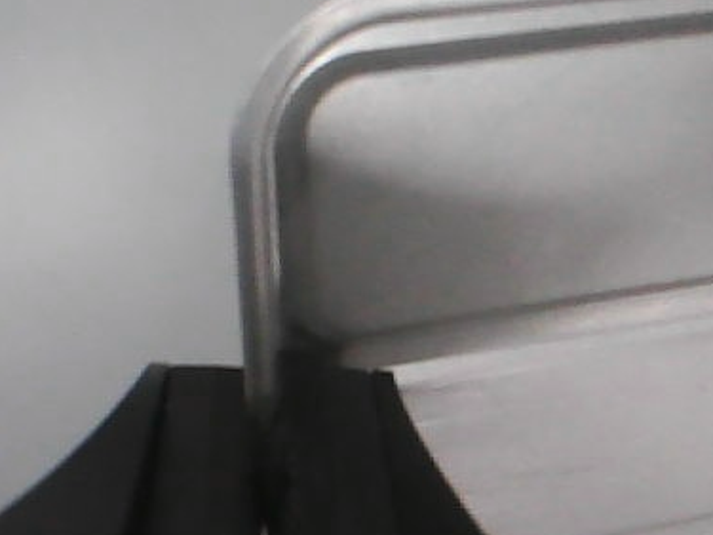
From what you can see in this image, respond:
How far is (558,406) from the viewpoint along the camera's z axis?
0.155 meters

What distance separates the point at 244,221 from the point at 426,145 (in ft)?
0.097

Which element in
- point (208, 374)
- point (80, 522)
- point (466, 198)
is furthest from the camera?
point (466, 198)

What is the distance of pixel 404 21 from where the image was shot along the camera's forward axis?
133 mm

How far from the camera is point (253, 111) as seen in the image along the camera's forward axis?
0.129 meters

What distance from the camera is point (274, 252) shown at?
12.9cm

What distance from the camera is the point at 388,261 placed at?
0.469 feet

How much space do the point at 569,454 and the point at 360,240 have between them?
0.052 meters

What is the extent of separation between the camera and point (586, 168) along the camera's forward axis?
146mm

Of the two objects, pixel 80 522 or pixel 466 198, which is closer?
pixel 80 522

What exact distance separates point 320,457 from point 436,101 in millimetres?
60

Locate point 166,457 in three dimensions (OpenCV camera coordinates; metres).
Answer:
(-0.020, 0.020, 0.099)

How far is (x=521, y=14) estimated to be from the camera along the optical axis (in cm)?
13.9

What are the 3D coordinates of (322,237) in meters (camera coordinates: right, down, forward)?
(-0.005, -0.005, 0.139)

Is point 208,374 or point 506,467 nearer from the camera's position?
point 208,374

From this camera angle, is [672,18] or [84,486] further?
[672,18]

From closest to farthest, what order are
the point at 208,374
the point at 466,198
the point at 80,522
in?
the point at 80,522, the point at 208,374, the point at 466,198

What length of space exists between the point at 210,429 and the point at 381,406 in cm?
2.0

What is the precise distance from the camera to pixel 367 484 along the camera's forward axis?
3.70 inches

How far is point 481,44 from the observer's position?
0.137 metres

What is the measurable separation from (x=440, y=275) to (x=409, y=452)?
47 mm

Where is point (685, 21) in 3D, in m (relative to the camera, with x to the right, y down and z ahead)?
(0.049, -0.037, 0.148)
